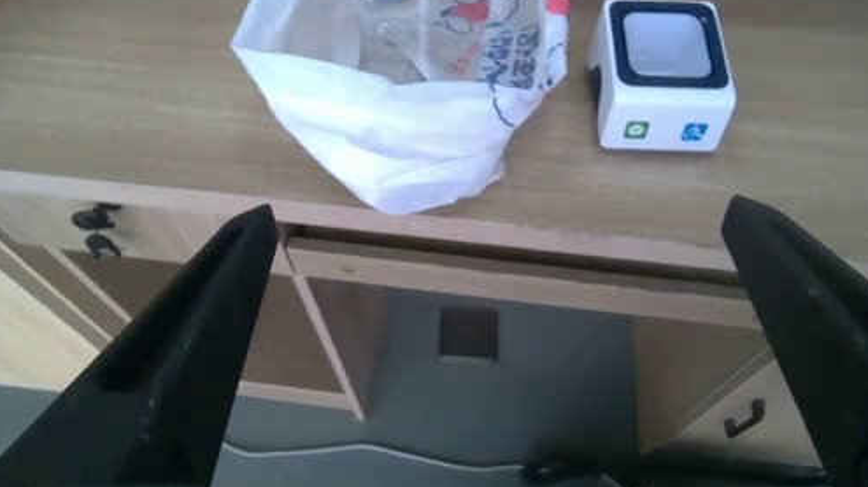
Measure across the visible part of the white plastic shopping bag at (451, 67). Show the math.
True size: about 23.3 cm
Edges: (244, 67), (565, 67)
Apparent size = 565 - 244 = 321 px
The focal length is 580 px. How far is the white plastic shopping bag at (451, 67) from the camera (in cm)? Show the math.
Distance = focal length * true size / apparent size = 580 * 23.3 / 321 = 42.1 cm
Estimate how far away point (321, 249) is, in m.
0.532
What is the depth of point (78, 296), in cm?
73.2
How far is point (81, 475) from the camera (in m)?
0.070
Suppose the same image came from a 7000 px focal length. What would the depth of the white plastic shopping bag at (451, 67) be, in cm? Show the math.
Distance = focal length * true size / apparent size = 7000 * 23.3 / 321 = 508.1 cm
